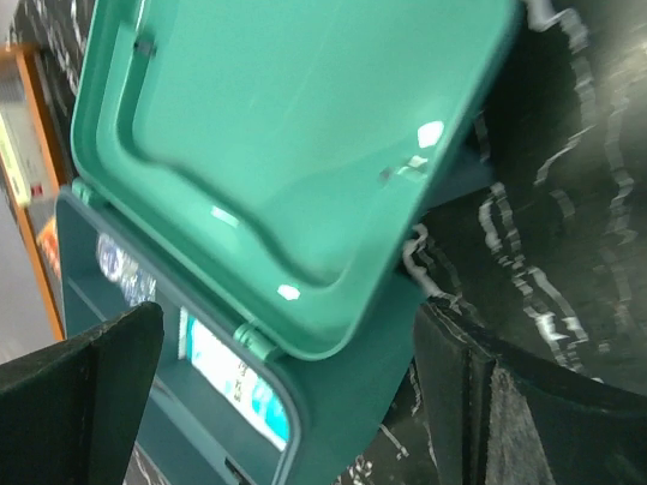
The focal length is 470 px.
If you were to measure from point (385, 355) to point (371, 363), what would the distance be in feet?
0.052

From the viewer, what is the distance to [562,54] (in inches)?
8.20

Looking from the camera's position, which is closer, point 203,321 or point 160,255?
point 203,321

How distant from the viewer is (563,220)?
225 mm

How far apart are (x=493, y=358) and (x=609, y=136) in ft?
0.514

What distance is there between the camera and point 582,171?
215mm

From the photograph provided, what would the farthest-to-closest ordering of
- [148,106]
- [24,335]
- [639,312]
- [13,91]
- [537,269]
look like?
1. [24,335]
2. [13,91]
3. [148,106]
4. [537,269]
5. [639,312]

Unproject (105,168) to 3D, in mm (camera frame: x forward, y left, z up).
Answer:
(268, 125, 42)

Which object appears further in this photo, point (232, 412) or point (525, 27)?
point (232, 412)

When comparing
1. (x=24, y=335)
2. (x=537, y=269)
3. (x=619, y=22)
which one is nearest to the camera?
(x=619, y=22)

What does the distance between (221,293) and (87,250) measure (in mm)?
155

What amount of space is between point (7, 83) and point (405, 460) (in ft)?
2.029

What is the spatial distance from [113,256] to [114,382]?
0.634 feet

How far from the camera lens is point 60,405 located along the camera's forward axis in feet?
0.275

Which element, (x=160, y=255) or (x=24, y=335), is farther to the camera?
(x=24, y=335)

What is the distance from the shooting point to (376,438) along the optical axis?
1.142ft

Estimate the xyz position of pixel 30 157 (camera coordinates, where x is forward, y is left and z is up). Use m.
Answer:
(0.532, 0.336, 0.097)

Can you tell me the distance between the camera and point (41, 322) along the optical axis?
2.558 ft

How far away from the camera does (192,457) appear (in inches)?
11.95

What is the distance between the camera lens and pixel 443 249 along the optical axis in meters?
0.271

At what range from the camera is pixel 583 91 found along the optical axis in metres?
0.206

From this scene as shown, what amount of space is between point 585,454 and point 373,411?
0.245 meters

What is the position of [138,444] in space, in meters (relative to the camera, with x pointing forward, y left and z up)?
(0.308, 0.124, -0.136)
